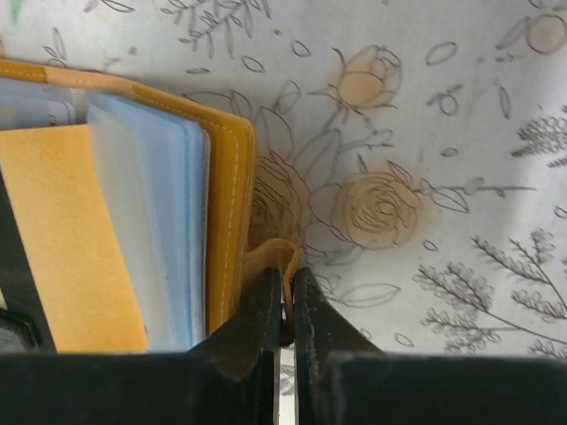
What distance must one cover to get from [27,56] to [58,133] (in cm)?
4.4

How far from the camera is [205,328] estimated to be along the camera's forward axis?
12.9 cm

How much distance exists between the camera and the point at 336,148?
5.28 inches

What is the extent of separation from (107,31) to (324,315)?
117 mm

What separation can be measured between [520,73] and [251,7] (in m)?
0.077

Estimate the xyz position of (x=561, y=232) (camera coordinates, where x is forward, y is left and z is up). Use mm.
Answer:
(122, -80, -6)

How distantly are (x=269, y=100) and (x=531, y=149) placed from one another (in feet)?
0.253

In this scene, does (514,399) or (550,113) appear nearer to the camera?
(514,399)

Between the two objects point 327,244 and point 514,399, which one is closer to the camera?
point 514,399

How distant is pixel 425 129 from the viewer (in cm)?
12.5

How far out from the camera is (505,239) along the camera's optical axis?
128 millimetres

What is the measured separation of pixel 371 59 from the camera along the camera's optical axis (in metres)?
0.123

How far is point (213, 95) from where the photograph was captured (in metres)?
0.140

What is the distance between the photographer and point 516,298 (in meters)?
0.132

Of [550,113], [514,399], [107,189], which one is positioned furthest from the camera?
[107,189]

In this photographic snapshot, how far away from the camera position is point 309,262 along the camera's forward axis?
0.489 feet

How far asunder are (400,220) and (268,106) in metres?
0.055

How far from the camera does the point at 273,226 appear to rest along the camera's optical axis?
0.149 meters

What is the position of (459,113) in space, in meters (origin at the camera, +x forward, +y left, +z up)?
(0.121, -0.050, 0.028)

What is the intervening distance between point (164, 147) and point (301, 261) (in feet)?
0.203

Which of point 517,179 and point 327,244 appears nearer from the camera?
point 517,179

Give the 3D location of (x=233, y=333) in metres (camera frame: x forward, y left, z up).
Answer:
(0.088, 0.010, -0.025)

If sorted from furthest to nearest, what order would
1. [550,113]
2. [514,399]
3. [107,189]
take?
[107,189], [550,113], [514,399]
